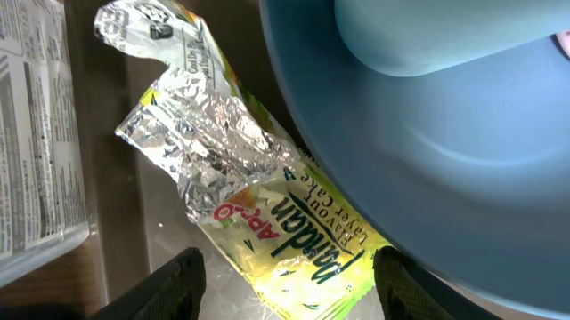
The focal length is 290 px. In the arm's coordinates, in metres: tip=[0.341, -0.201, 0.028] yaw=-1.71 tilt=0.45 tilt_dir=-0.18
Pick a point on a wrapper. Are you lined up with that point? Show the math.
Wrapper: at (268, 208)
Where the gripper would land: (283, 244)
Gap right in the image ~ -0.006 m
Gap up in the image ~ 0.014 m
Image right, in the arm's axes = (cos(yaw), sin(yaw)) = (cos(-1.71), sin(-1.71)) = (-0.139, -0.990)
Image up, in the arm's axes = (-sin(yaw), cos(yaw)) = (0.990, -0.139)
Move = gap right * image right + gap up * image up = -0.006 * (-0.139, -0.990) + 0.014 * (0.990, -0.139) = (0.015, 0.004) m
New position = tip + move = (0.341, -0.201) + (0.015, 0.004) = (0.356, -0.197) m
Length of the move = sqrt(0.015**2 + 0.004**2) = 0.016 m
Lined up (within 0.02 m)? 0.016 < 0.02, so yes
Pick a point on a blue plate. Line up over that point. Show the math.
Blue plate: at (440, 145)
Where the gripper would land: (283, 244)
Gap right in the image ~ 0.067 m
Gap up in the image ~ 0.041 m
Image right, in the arm's axes = (cos(yaw), sin(yaw)) = (cos(-1.71), sin(-1.71)) = (-0.139, -0.990)
Image up, in the arm's axes = (-sin(yaw), cos(yaw)) = (0.990, -0.139)
Move = gap right * image right + gap up * image up = 0.067 * (-0.139, -0.990) + 0.041 * (0.990, -0.139) = (0.031, -0.072) m
New position = tip + move = (0.341, -0.201) + (0.031, -0.072) = (0.372, -0.273) m
Length of the move = sqrt(0.031**2 + (-0.072)**2) = 0.078 m
Lined up before the move (within 0.02 m)? 0.078 >= 0.02, so no
